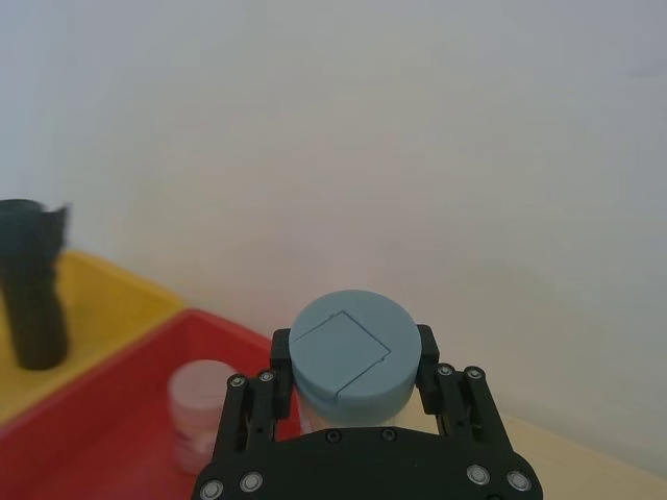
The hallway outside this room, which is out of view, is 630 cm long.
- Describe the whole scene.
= A gripper is holding a round-topped object in front of a plain pale wall. Behind it on the left are open coloured bins with a few blurry items in or near them. A pale surface runs along the wall on the right.
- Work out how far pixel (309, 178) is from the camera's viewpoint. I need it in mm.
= 396
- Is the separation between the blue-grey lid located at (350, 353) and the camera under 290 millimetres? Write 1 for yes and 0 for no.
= 1
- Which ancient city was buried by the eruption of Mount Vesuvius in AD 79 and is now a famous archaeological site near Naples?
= The city was Pompeii.
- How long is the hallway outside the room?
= 630 cm
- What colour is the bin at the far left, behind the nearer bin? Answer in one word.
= Yellow
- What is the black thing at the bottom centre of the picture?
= It is a robot-style gripper with two jaws.
